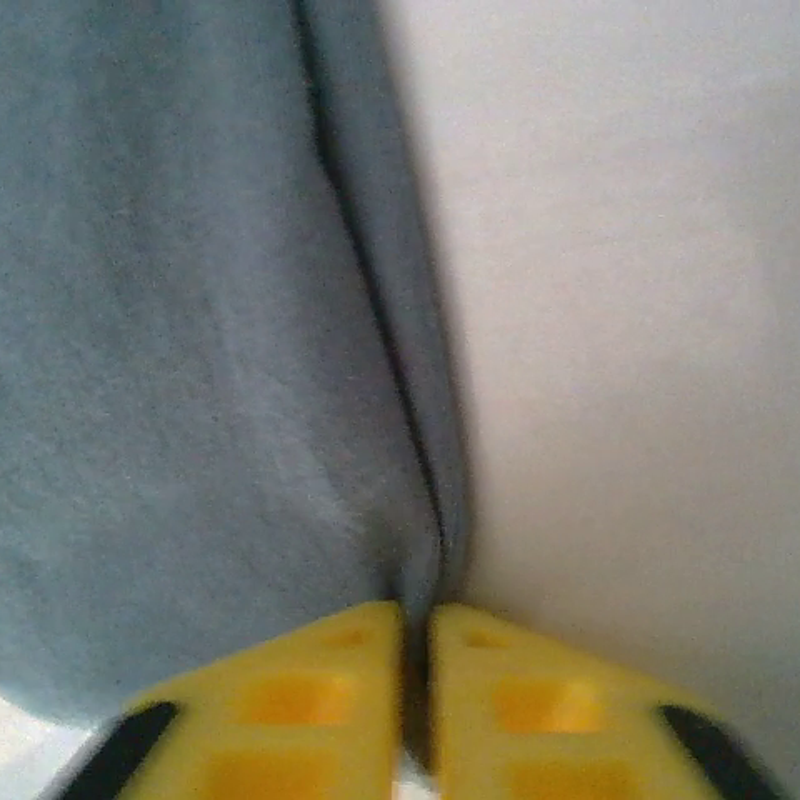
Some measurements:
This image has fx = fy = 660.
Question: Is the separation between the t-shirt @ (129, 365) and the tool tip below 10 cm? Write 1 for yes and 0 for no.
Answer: 1

